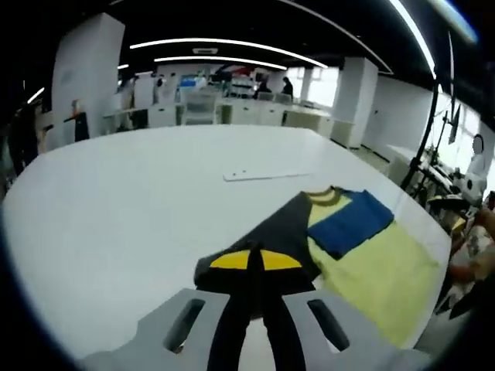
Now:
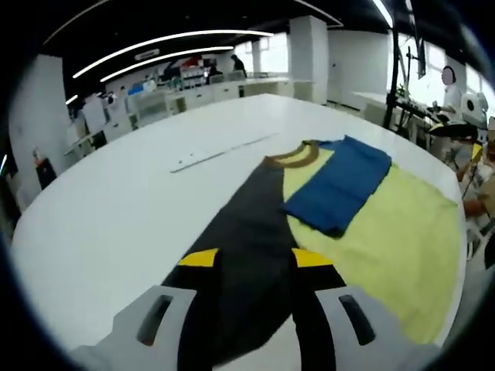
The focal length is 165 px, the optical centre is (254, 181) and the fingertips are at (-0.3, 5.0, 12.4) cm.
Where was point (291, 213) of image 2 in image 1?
[310, 235]
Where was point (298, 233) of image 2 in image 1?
[313, 250]
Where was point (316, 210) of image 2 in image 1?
[328, 238]
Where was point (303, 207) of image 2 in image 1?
[319, 234]
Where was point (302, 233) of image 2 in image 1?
[315, 250]
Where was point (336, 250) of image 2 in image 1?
[334, 267]
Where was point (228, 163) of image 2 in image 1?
[272, 188]
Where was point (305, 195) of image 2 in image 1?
[323, 226]
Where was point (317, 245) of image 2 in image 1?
[323, 261]
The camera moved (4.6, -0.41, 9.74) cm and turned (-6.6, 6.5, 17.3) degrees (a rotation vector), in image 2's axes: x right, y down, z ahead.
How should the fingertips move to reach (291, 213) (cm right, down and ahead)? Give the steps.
Match in image 1: (310, 235)
Lens distortion: too large to triangulate
Depth by eye ≈ 20.1 cm
Right of the camera = (x − centre x) × depth ÷ focal length = (291 − 254) × 20.1 ÷ 165 = 4.5 cm
Down from the camera = (y − centre y) × depth ÷ focal length = (213 − 181) × 20.1 ÷ 165 = 3.9 cm
Offset = (right, down, depth) − fingertips = (4.5, 3.9, 20.1) − (-0.3, 5.0, 12.4) = (4.8, -1.1, 7.7) cm
Is that point where the fingertips would close? no
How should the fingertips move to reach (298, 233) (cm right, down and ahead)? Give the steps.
Match in image 1: (313, 250)
Lens distortion: too large to triangulate
Depth by eye ≈ 17.7 cm
Right of the camera ≈ 5.1 cm
Down from the camera ≈ 6.0 cm
Offset = (right, down, depth) − fingertips = (5.1, 6.0, 17.7) − (-0.3, 5.0, 12.4) = (5.4, 1.0, 5.3) cm
Is that point where the fingertips would close? no
